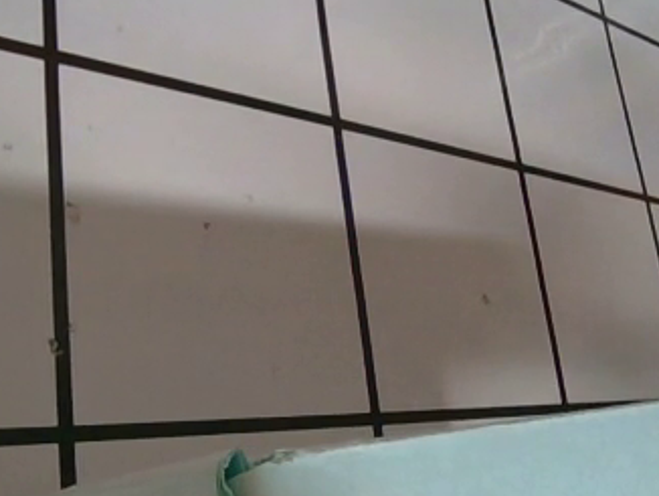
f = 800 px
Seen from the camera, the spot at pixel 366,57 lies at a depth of 11.7 inches.
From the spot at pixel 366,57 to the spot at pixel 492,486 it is 8.2 inches.
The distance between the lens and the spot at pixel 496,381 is 11.4 inches.
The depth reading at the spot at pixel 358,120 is 11.2 inches.
